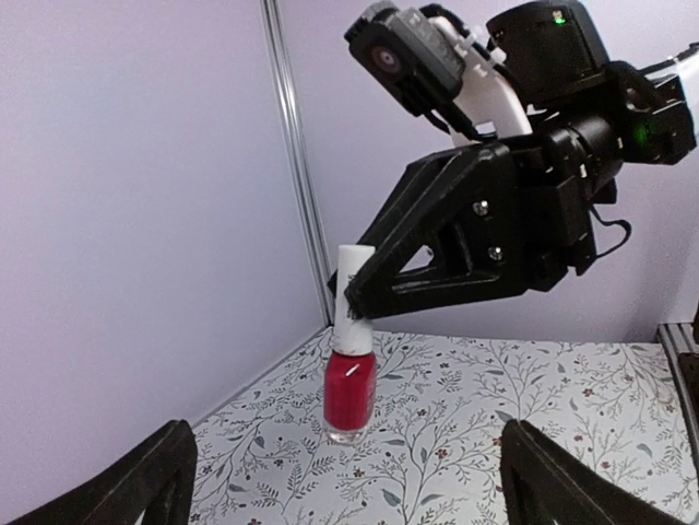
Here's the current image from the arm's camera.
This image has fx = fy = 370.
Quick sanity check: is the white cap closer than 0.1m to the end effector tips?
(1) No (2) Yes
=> 2
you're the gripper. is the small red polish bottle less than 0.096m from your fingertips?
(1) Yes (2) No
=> 1
